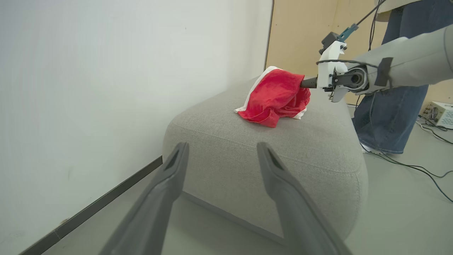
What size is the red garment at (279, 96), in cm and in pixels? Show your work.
Physical size: about 14.1 cm
Edge pixels: (260, 123), (297, 74)
Apparent size = sqrt((297 - 260)^2 + (123 - 74)^2) = 61 px
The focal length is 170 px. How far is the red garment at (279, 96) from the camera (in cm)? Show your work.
Depth = focal length * physical size / apparent size = 170 * 14.1 / 61 = 39.3 cm
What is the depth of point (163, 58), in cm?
70.0
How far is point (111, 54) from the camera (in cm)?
52.2
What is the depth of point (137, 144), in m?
0.693
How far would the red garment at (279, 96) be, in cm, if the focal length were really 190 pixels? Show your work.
Depth = focal length * physical size / apparent size = 190 * 14.1 / 61 = 43.9 cm
